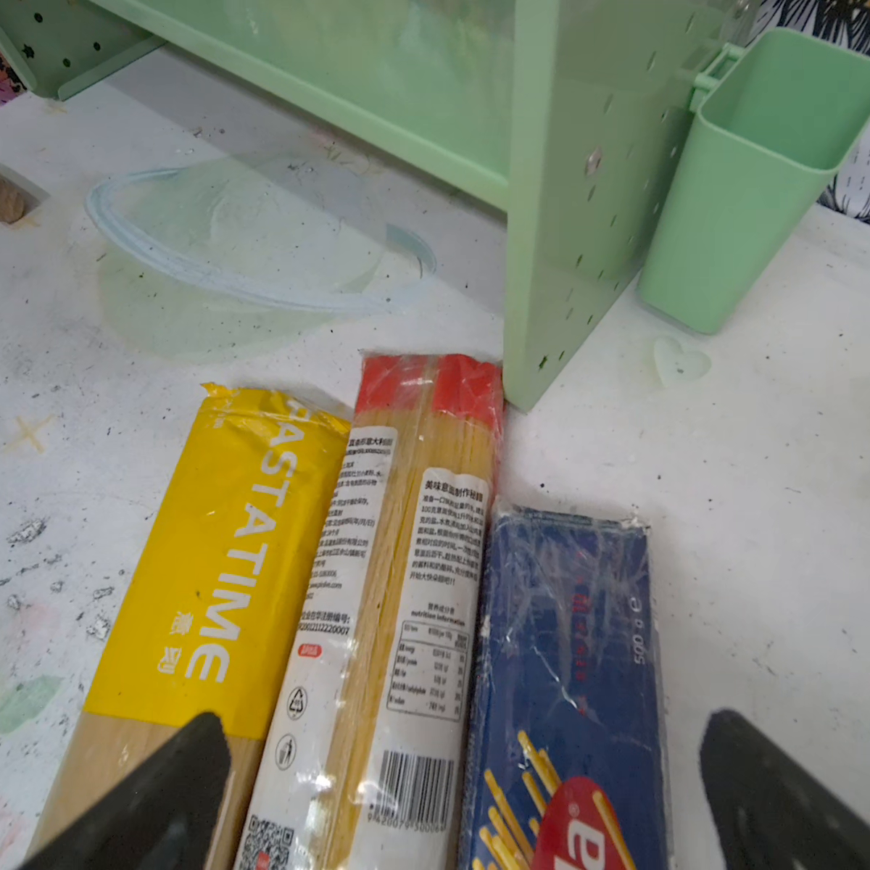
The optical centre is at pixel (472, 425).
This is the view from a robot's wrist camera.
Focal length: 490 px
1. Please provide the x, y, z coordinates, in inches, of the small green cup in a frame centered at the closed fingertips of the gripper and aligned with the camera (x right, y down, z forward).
[6.5, -8.5, 6.1]
